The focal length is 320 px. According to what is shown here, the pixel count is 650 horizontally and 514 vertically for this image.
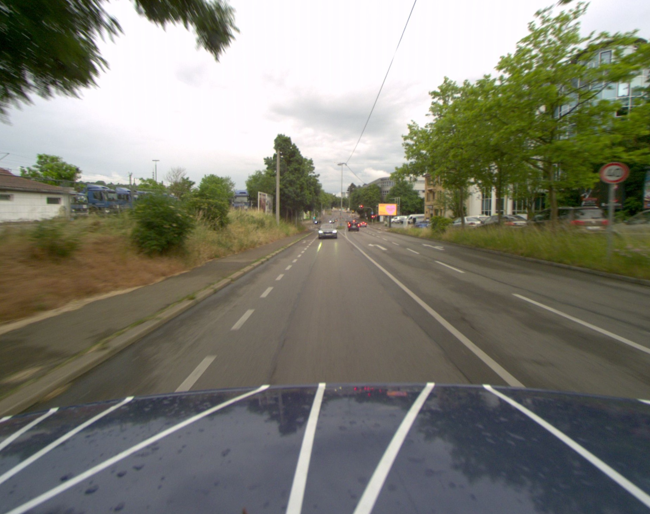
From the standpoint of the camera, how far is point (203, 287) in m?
8.09

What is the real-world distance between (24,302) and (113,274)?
2.64 metres

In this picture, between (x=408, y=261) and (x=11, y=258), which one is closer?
(x=11, y=258)

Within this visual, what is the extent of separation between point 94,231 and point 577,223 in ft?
55.6

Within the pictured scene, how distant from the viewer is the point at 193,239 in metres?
12.3

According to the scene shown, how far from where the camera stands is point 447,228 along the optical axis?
25.4 metres

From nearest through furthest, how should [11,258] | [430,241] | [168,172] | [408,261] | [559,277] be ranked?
[11,258] < [559,277] < [408,261] < [430,241] < [168,172]

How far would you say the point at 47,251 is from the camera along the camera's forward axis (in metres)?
6.81

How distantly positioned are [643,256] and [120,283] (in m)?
13.1

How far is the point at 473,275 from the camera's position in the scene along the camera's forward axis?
10266mm

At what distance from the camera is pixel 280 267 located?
11970 millimetres

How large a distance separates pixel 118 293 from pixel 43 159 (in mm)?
37554

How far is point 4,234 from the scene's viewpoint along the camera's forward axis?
27.2ft

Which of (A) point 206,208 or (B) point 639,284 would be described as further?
(A) point 206,208

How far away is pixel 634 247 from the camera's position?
30.1ft

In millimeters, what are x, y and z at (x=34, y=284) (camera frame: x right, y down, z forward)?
(-5356, 475, 5957)

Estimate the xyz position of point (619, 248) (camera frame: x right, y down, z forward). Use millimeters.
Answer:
(8659, -280, 9527)

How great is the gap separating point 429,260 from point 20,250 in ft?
43.4

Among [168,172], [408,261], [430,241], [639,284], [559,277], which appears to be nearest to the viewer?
[639,284]

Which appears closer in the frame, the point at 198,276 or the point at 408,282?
the point at 408,282

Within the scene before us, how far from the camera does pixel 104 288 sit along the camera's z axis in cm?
697

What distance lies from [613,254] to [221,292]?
1120 centimetres

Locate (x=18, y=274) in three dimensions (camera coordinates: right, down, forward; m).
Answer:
(-5.76, 0.31, 6.04)
